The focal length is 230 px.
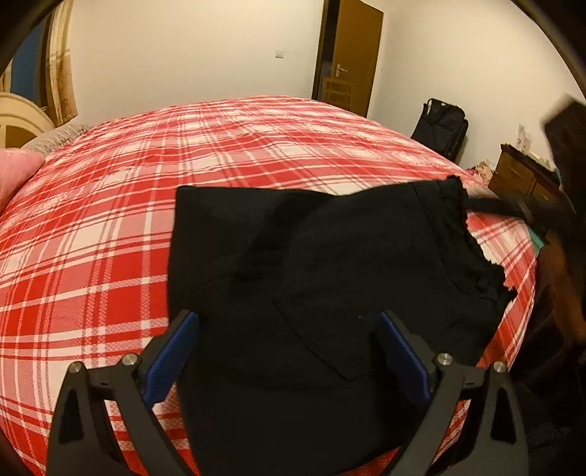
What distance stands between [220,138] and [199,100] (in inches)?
71.84

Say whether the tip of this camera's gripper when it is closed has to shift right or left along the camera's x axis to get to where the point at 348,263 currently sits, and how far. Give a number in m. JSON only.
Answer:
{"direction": "right", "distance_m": 0.043}

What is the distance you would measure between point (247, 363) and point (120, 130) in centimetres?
96.2

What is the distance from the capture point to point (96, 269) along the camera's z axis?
0.502 feet

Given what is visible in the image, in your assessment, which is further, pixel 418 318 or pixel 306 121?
pixel 306 121

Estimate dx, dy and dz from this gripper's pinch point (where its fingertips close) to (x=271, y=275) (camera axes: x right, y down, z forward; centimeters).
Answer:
(-0.9, -1.9, 0.4)

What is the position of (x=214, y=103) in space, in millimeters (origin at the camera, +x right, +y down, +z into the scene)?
(-391, -792, 984)

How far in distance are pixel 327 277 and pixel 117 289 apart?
6.52 inches

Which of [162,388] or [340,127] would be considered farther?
[340,127]

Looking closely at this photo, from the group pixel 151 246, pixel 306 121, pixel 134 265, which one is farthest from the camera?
pixel 306 121

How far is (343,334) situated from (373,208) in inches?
4.35

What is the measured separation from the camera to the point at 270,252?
14.3cm

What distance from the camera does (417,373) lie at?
62 mm

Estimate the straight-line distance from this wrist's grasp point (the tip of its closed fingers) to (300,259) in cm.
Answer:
3.4

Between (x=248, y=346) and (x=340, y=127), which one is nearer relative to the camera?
(x=248, y=346)

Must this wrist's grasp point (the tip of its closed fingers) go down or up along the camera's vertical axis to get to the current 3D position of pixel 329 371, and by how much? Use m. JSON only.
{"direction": "down", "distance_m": 0.028}

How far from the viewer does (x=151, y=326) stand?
130 millimetres

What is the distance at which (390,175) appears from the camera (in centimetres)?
36.8

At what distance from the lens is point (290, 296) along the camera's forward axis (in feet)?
0.423

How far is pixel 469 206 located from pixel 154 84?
7.647 ft

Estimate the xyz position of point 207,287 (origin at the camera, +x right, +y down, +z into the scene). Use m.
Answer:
(-0.046, 0.022, 0.126)

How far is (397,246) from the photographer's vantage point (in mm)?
158

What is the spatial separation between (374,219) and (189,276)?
5.67 inches

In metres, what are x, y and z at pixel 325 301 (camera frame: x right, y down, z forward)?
(0.023, 0.031, 0.129)

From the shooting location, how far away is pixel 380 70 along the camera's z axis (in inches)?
81.74

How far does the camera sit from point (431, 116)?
1654mm

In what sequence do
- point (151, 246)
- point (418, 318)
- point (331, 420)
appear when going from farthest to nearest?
point (151, 246)
point (418, 318)
point (331, 420)
